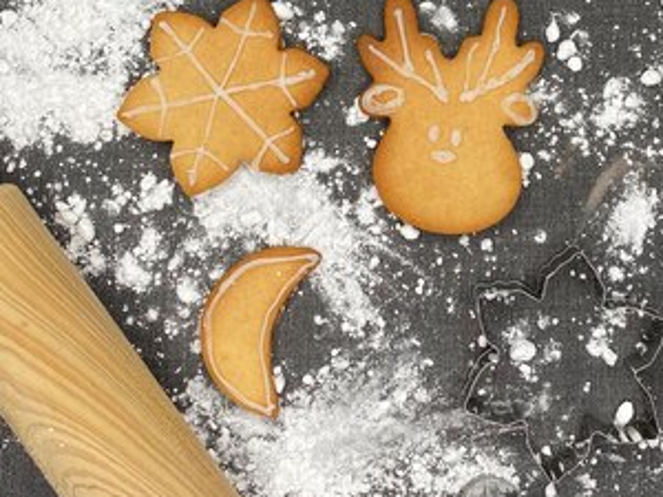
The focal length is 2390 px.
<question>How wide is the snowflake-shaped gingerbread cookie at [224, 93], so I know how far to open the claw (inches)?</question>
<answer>2.5 inches</answer>
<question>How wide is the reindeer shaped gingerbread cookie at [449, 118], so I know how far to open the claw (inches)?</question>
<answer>2.3 inches</answer>
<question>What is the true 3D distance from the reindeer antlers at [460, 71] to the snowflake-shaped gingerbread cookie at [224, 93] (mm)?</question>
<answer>82 millimeters</answer>
